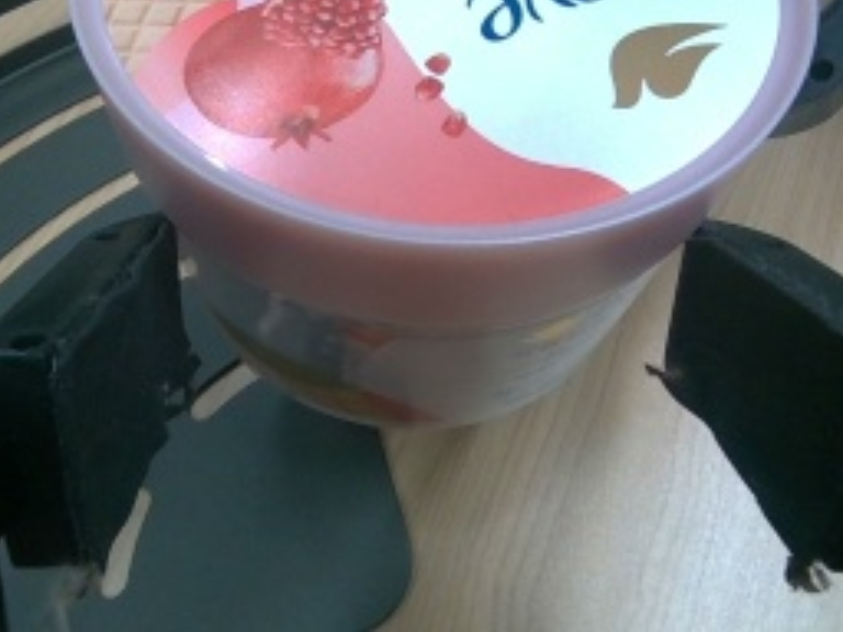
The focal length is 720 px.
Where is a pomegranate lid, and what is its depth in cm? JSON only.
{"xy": [446, 34], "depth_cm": 7.6}
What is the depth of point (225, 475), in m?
0.181
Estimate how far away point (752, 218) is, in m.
0.212
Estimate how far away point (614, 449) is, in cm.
17.9
